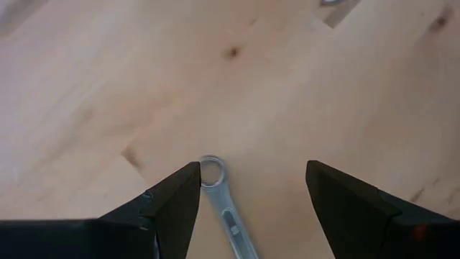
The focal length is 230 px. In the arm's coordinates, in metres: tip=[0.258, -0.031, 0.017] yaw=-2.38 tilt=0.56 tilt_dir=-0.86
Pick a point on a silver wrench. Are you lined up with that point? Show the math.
Silver wrench: at (223, 205)
Spot straight below the gripper: (247, 174)
Gap right in the image ≈ -0.014 m
Gap up in the image ≈ -0.017 m
Image right, in the arm's axes = (cos(yaw), sin(yaw)) = (cos(-2.38), sin(-2.38)) = (-0.724, -0.690)
Image up, in the arm's axes = (-sin(yaw), cos(yaw)) = (0.690, -0.724)
Move = gap right × image right + gap up × image up = -0.014 × (-0.724, -0.690) + (-0.017) × (0.690, -0.724) = (-0.002, 0.022) m
Target = tip + move = (0.258, -0.031) + (-0.002, 0.022) = (0.256, -0.009) m
Distance to move = √((-0.002)² + 0.022²) = 0.022 m
Lined up (within 0.02 m)? 0.022 ≥ 0.02, so no
